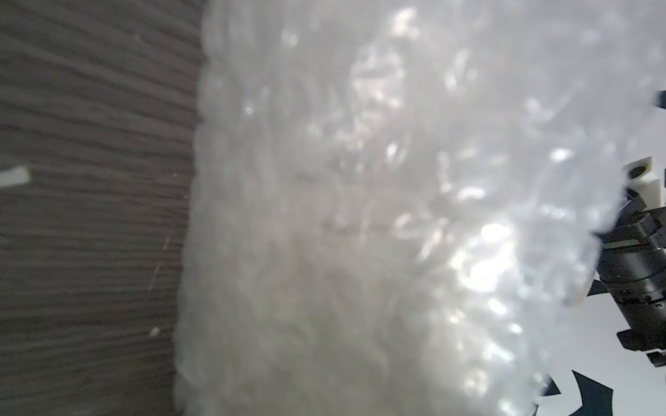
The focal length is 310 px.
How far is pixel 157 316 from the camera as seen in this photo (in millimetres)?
79

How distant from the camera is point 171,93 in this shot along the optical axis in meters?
0.072

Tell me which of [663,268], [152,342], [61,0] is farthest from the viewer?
[663,268]

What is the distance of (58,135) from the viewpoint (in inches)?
2.35

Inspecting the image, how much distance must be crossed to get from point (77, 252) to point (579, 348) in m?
0.764

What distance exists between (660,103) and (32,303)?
824 millimetres

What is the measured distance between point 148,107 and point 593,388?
0.771 meters

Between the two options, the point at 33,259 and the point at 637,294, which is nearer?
the point at 33,259

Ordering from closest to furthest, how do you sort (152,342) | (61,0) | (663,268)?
(61,0) < (152,342) < (663,268)

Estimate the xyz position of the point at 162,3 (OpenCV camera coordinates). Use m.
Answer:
(-0.037, -0.041, 0.068)

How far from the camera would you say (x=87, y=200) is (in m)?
0.064

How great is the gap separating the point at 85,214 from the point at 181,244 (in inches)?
0.85

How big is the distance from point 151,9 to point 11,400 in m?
0.083

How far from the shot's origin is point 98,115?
6.3 centimetres

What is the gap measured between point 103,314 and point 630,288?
41.2 centimetres

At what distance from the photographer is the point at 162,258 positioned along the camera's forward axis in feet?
0.253

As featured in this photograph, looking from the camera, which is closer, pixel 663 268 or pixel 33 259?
pixel 33 259

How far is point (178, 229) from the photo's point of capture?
0.079 metres

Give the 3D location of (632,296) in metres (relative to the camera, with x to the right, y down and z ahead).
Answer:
(0.287, 0.081, 0.302)

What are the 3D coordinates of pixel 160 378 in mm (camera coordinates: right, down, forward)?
(-49, 45, 83)

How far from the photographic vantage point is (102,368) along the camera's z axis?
72mm

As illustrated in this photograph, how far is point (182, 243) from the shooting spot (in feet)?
0.263

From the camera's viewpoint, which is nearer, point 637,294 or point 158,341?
point 158,341
